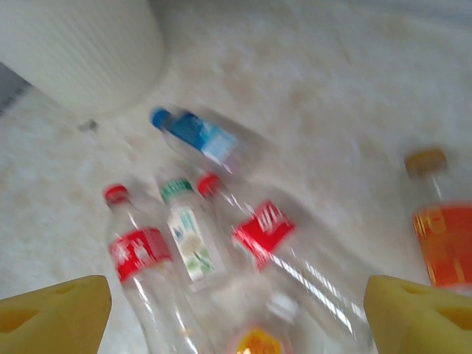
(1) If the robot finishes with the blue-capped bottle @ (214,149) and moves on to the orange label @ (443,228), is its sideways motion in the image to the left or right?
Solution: Right.
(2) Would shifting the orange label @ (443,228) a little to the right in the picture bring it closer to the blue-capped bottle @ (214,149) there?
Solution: No.
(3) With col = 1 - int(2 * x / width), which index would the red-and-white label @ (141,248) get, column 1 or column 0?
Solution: Column 1.
